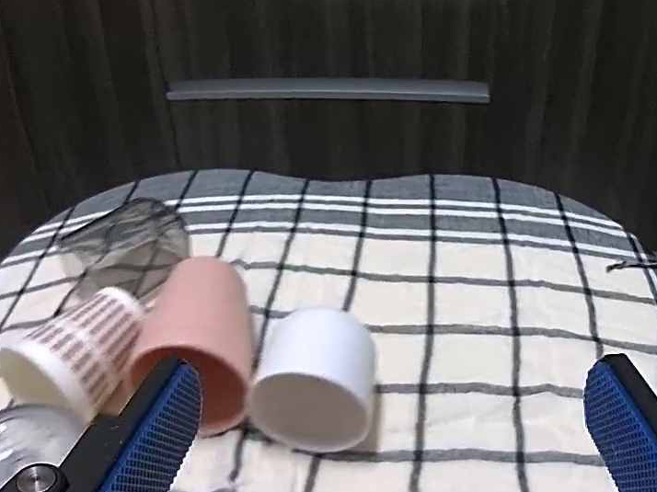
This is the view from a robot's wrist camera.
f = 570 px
If the pink cup @ x=201, y=343 is towed to the left on screen, is it being pulled toward the white cup @ x=316, y=380?
no

If the white cup @ x=316, y=380 were mistakenly moved to exactly where the pink cup @ x=201, y=343 is, would it shift to the right or left?
left

